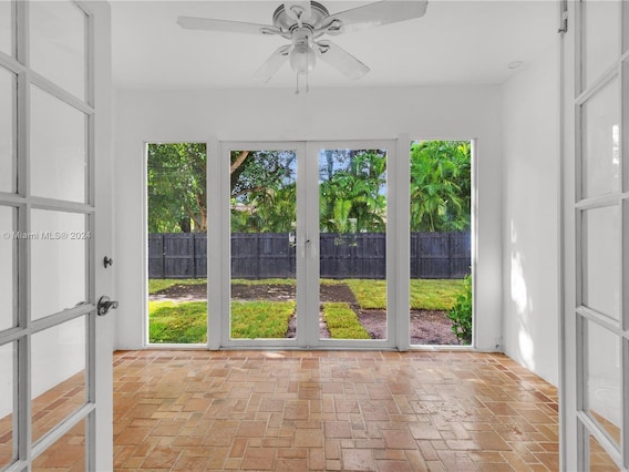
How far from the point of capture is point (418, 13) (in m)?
1.80

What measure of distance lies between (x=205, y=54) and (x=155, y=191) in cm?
151

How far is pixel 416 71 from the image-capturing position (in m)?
3.47

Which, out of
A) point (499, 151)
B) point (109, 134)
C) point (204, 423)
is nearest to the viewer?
point (109, 134)

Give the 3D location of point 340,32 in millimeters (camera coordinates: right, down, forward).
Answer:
(135, -1074, 2007)

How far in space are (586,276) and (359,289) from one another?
2828 mm

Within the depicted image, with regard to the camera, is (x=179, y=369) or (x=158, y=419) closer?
(x=158, y=419)

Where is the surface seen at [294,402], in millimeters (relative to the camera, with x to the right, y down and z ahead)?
(-148, 1178, 2674)

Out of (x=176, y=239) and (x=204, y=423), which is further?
(x=176, y=239)

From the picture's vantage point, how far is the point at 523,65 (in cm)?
339

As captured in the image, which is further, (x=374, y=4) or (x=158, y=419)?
(x=158, y=419)

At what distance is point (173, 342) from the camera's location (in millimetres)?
3945

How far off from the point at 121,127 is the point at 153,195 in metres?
0.75

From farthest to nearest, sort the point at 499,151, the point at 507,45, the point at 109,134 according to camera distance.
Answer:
the point at 499,151, the point at 507,45, the point at 109,134

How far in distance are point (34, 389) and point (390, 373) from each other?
2.76 meters

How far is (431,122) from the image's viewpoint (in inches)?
152

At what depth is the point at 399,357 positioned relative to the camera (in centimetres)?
367

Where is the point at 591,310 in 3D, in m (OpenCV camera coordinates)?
(0.80, 0.22, 1.12)

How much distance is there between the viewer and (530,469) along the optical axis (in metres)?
1.97

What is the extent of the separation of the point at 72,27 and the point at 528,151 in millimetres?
3452

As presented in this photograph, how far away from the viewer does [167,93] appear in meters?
3.83

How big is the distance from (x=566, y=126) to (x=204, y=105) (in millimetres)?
3372

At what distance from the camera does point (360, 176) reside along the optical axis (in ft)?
12.8
